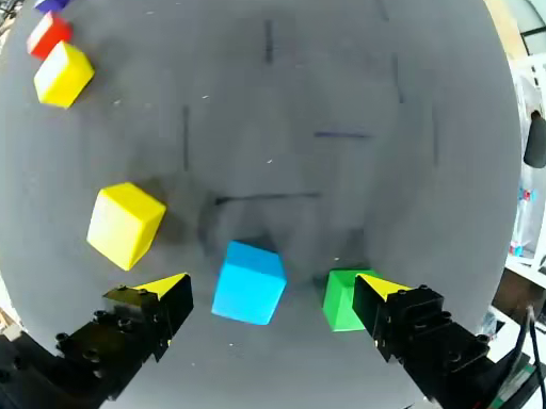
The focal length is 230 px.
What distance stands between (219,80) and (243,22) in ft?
0.135

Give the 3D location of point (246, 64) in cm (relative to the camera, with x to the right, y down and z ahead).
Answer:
(-1.5, -7.6, 10.5)

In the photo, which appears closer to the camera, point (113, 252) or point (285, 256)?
point (113, 252)

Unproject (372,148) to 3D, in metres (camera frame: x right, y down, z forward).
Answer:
(0.058, -0.032, 0.119)

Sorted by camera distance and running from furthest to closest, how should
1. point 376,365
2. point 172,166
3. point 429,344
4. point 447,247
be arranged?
point 376,365 > point 447,247 > point 172,166 > point 429,344

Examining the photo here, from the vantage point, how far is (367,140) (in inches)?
4.63

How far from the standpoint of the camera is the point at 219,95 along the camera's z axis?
10.8 centimetres

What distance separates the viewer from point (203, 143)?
112 mm

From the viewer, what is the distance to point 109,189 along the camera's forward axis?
90 millimetres

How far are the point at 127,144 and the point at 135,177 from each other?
0.021m

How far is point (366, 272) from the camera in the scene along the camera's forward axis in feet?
0.429

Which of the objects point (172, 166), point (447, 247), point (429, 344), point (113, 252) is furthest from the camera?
point (447, 247)

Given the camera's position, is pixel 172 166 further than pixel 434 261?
No

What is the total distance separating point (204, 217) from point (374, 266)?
11.1 cm

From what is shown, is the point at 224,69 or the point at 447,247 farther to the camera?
the point at 447,247

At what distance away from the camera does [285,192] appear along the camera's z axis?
0.395ft

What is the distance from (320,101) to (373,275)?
0.111 meters

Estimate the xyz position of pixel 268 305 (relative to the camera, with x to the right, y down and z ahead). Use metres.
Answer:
(-0.003, 0.047, 0.098)

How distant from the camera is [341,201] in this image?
0.124 meters

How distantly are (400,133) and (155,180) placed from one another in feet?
0.485

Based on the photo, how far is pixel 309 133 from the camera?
11.5cm

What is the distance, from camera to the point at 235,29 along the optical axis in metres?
0.100

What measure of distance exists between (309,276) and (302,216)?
0.039m
